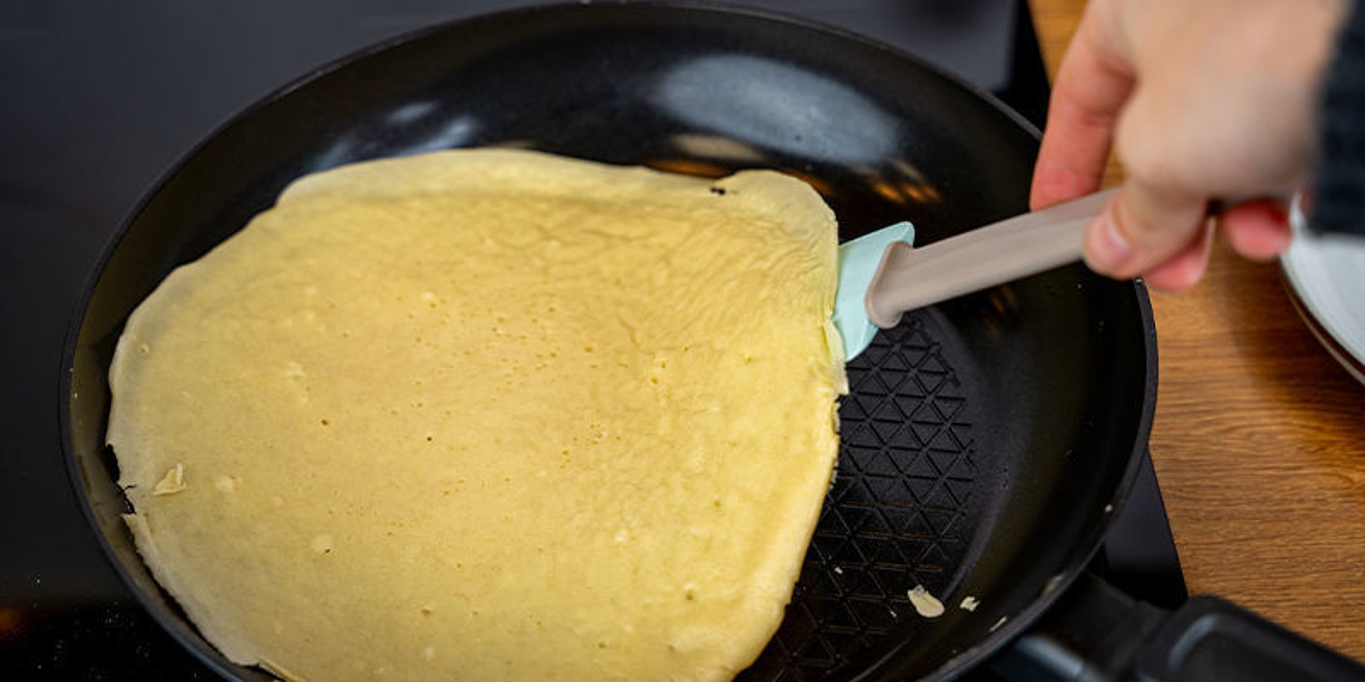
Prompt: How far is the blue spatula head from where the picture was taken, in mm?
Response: 527 mm.

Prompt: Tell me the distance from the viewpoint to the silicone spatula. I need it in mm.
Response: 479 mm.

